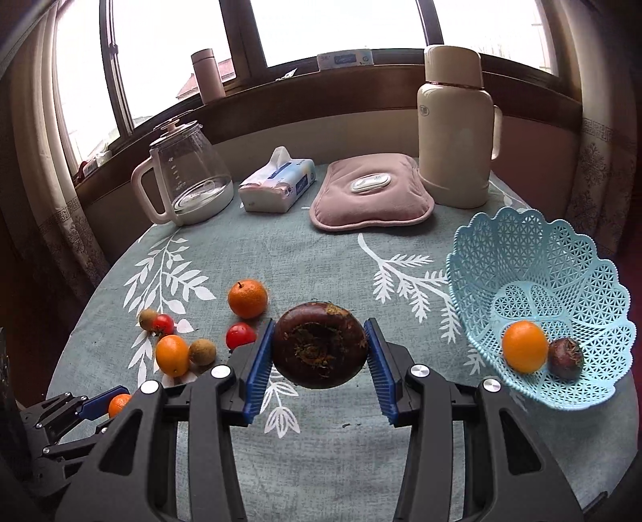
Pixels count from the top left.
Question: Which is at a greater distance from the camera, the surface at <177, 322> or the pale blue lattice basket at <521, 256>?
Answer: surface at <177, 322>

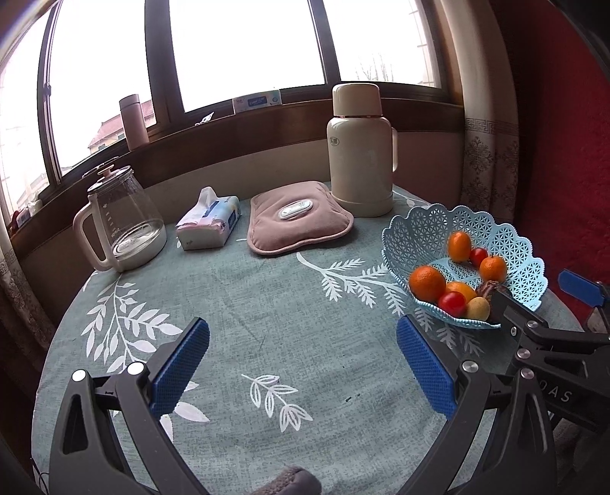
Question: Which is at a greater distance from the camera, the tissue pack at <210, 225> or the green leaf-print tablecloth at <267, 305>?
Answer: tissue pack

